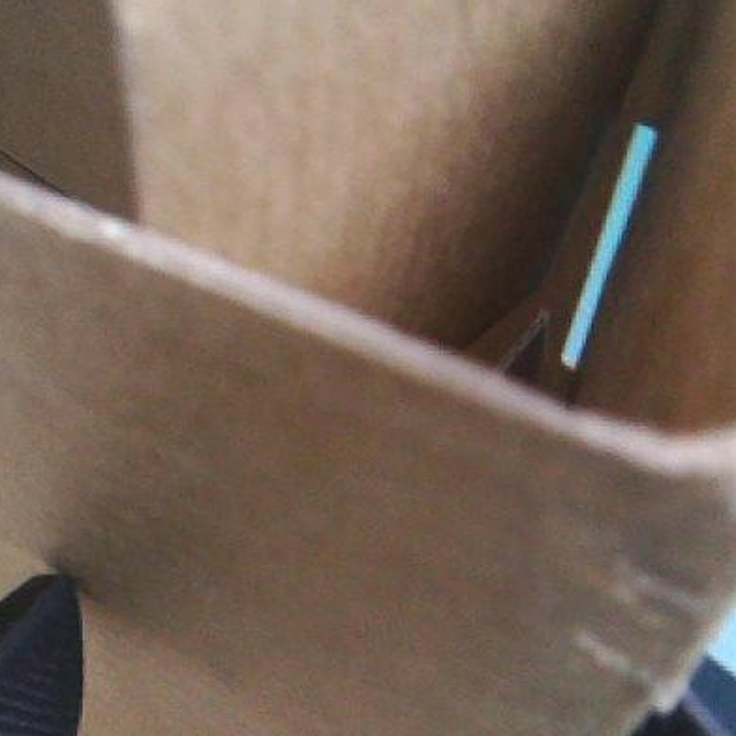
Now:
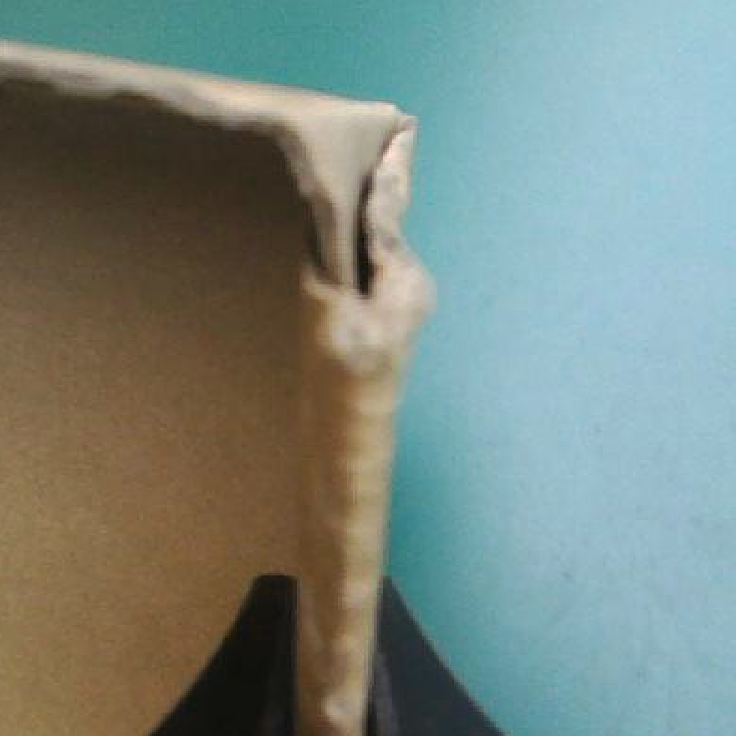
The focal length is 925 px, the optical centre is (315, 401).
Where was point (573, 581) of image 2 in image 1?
out of view
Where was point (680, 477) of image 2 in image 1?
out of view
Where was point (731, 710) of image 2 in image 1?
out of view
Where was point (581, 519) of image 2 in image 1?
out of view
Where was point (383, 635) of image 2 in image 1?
on the gripper
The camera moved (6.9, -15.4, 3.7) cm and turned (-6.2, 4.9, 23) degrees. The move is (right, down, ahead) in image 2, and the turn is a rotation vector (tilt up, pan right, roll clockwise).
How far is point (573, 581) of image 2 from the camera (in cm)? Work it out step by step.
Match in image 1: out of view, so can't triangulate
Depth by eye ≈ 22.6 cm
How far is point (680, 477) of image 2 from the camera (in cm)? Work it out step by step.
Match in image 1: out of view, so can't triangulate
Depth by eye ≈ 22.9 cm
